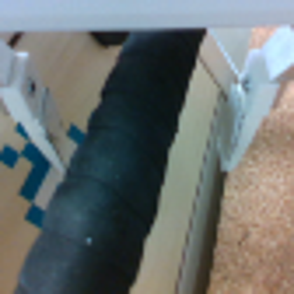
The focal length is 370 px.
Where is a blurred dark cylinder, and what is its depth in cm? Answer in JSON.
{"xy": [113, 194], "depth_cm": 10.8}
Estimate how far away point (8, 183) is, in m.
0.168
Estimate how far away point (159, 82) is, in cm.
13.3
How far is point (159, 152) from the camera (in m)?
0.124
